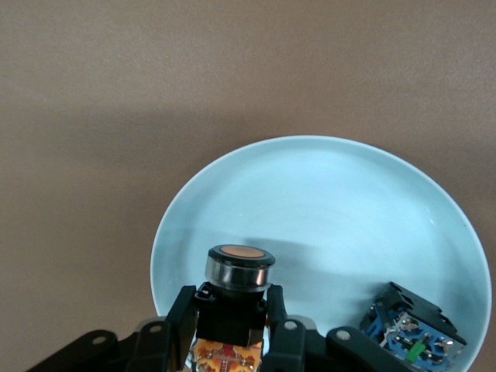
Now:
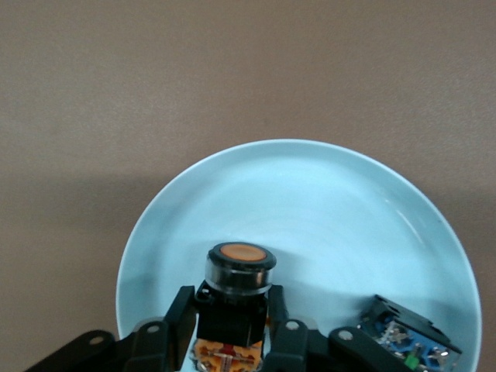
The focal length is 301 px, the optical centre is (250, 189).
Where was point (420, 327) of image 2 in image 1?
[430, 318]
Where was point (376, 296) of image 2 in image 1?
[391, 283]
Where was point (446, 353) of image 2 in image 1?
[451, 342]
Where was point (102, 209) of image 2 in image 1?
[124, 196]
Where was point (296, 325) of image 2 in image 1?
on the gripper
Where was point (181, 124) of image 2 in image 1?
[197, 113]
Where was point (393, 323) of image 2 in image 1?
[405, 314]
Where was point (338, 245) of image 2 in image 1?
[355, 236]
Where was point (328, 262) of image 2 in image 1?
[345, 251]
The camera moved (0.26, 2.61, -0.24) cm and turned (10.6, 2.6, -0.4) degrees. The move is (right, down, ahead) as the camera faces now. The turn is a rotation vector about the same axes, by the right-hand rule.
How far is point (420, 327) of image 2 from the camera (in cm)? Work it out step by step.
Match in image 1: (430, 318)
Lens distortion: small
Corrected for the turn = (430, 318) rotated by (-10.6, -2.6, 0.4) degrees = (428, 387)
Parallax in y = 387 - 327 = 60 px
Pixels from centre = 387 - 189 = 198 px
Depth = (focal length * move down - pixels from centre * move ahead) / parallax = (301 * 2.61 - 198 * (-0.24)) / 60 = (785.61 - (-47.52)) / 60 = 833.13 / 60 = 13.9 cm
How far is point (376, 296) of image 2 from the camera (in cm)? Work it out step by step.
Match in image 1: (391, 283)
Lens distortion: small
Corrected for the turn = (391, 283) rotated by (-10.6, -2.6, 0.4) degrees = (384, 347)
Parallax in y = 347 - 296 = 51 px
Pixels from centre = 347 - 189 = 158 px
Depth = (focal length * move down - pixels from centre * move ahead) / parallax = (301 * 2.61 - 158 * (-0.24)) / 51 = (785.61 - (-37.92)) / 51 = 823.53 / 51 = 16.1 cm
